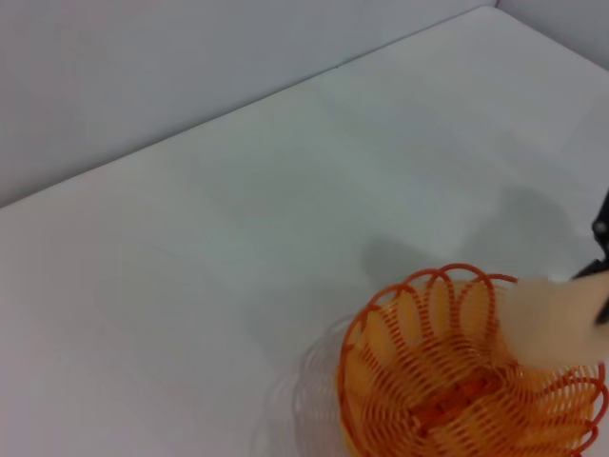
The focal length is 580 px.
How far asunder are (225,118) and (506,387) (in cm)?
31.0

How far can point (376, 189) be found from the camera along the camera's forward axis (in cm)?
49.3

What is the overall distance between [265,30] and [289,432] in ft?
1.05

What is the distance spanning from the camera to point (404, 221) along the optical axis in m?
0.47

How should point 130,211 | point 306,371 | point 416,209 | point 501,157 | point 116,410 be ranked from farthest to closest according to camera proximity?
point 501,157, point 416,209, point 130,211, point 306,371, point 116,410

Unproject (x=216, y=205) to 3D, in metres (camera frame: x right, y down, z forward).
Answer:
(-0.061, -0.019, 0.432)

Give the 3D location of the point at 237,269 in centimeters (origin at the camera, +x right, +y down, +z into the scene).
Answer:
(-4.1, 2.7, 39.5)

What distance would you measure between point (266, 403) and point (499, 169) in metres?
0.35

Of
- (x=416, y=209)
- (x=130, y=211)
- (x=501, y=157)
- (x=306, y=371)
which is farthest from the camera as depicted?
(x=501, y=157)

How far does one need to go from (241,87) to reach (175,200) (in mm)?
139

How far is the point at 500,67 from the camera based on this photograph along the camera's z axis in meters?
0.72

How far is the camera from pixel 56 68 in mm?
348

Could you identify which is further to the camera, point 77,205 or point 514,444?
point 77,205

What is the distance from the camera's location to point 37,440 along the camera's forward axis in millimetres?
289

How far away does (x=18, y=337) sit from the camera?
1.060ft

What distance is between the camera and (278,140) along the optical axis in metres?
0.51

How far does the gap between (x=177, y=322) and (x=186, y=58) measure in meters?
0.20

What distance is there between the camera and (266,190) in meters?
0.46

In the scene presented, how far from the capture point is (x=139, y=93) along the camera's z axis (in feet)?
1.36

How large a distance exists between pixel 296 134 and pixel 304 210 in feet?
0.32

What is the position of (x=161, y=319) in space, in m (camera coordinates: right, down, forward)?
(-0.083, 0.054, 0.353)

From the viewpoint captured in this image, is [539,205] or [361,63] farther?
[361,63]

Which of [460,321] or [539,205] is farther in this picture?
[539,205]
